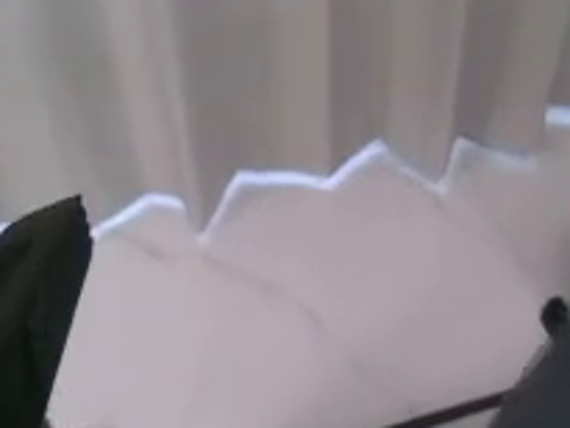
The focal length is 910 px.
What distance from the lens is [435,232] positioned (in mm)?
1470

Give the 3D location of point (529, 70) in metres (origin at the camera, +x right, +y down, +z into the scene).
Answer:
(0.401, -0.233, 1.456)

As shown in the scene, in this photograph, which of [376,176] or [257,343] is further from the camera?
[376,176]

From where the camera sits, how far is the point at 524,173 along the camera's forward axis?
1.556 metres

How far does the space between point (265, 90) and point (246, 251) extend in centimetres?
25.5

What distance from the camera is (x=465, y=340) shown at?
1.326 metres

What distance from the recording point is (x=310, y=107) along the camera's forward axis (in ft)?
4.684

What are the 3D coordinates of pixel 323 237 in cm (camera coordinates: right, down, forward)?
(6.6, 4.1, 146.2)

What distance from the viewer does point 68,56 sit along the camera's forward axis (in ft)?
4.132

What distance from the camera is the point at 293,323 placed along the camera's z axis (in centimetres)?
135.0

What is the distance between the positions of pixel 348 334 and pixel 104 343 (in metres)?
0.357

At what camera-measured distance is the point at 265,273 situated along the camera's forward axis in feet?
4.642

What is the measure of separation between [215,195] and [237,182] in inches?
2.11

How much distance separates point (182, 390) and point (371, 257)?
1.212ft

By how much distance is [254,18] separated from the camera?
129.7 centimetres

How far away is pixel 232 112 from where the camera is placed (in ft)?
4.629

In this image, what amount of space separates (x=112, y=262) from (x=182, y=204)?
5.83 inches

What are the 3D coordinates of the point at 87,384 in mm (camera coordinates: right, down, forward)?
(-274, 242, 1285)

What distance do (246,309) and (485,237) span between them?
411mm
